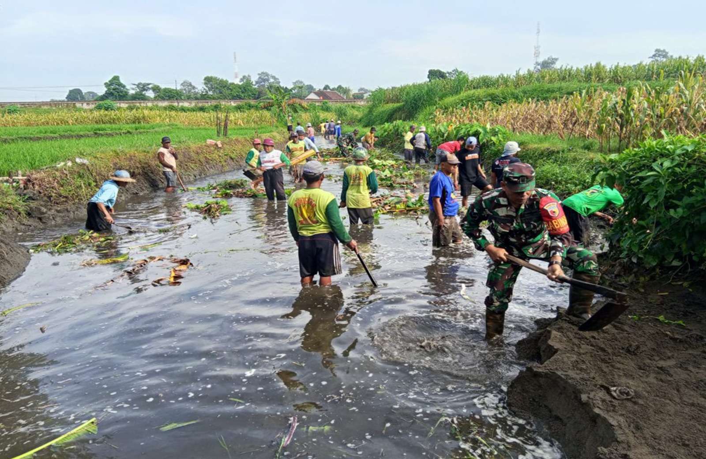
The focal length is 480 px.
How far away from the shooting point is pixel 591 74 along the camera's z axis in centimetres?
3188

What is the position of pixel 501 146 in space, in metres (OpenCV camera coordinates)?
(5.19, -2.91, 16.98)

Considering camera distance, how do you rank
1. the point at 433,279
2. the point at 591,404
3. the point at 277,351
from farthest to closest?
1. the point at 433,279
2. the point at 277,351
3. the point at 591,404

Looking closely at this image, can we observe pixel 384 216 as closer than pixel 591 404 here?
No

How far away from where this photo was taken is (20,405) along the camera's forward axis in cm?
415

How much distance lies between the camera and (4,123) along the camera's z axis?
1332 inches

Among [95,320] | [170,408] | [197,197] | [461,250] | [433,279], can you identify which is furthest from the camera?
[197,197]

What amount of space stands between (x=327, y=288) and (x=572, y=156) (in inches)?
389

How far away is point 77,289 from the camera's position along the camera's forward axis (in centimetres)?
713

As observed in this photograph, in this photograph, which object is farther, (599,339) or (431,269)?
(431,269)

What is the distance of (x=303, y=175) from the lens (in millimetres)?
5648

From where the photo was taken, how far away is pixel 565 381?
144 inches

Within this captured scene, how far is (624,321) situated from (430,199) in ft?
11.3

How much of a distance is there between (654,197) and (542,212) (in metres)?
2.32

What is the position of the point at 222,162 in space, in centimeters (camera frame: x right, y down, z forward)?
(-604, -310, 2245)

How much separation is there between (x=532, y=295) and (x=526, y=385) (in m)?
2.65

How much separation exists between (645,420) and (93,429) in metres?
3.96

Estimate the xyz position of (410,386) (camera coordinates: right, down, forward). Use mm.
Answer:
(511, 1392, 4301)

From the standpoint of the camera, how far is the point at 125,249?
920 cm

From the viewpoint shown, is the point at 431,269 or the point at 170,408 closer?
the point at 170,408

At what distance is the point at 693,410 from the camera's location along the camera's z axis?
3223 millimetres

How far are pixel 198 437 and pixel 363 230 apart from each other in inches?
271

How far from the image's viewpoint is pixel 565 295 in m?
6.33
